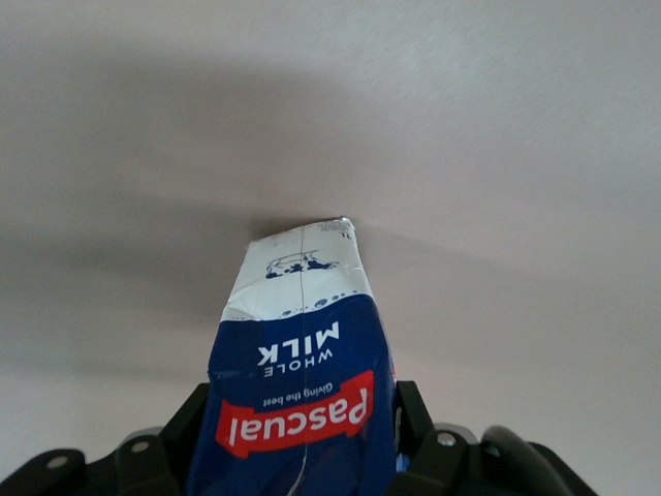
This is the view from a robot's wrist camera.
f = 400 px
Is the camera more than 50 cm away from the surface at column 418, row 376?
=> no
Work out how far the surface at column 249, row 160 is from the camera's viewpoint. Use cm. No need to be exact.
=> It's roughly 25 cm from the lens.
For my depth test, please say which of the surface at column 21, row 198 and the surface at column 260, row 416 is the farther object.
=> The surface at column 21, row 198, by depth.
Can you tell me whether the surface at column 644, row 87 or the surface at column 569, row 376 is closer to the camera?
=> The closer one is the surface at column 644, row 87.
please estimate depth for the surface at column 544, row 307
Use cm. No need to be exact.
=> Roughly 31 cm.
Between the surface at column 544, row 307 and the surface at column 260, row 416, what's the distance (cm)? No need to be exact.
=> Looks like 26 cm.
